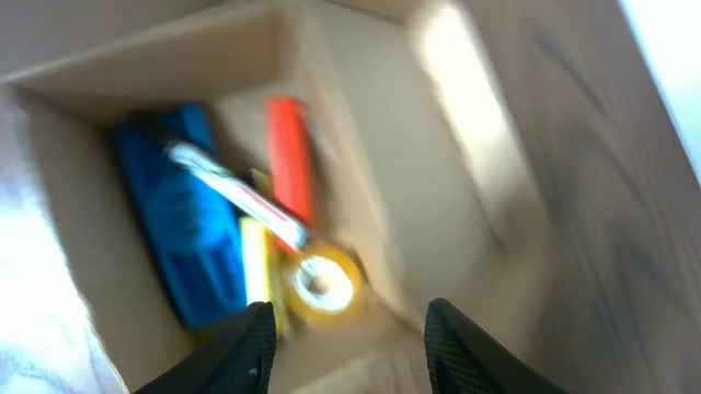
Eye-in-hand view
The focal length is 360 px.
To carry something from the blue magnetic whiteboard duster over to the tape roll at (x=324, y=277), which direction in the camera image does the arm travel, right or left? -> right
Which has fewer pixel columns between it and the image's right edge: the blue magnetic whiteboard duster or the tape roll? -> the tape roll
